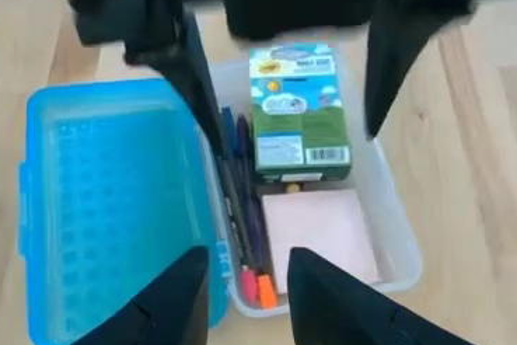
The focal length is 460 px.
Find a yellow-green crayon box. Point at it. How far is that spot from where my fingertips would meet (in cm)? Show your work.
Where the fingertips would meet: at (250, 271), depth ~ 11.0 cm
Yellow-green crayon box: at (297, 118), depth ~ 35.6 cm
Ahead = object depth - fingertip depth = 35.6 - 11.0 = 24.6 cm
Right of the fingertips ~ 6.0 cm
Down from the fingertips ~ -7.7 cm
Total distance = sqrt(ahead**2 + right**2 + down**2) = sqrt(24.6**2 + 6.0**2 + (-7.7)**2) = 26.5 cm
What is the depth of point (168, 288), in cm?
8.1
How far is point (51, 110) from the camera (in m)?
0.39
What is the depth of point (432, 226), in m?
0.35
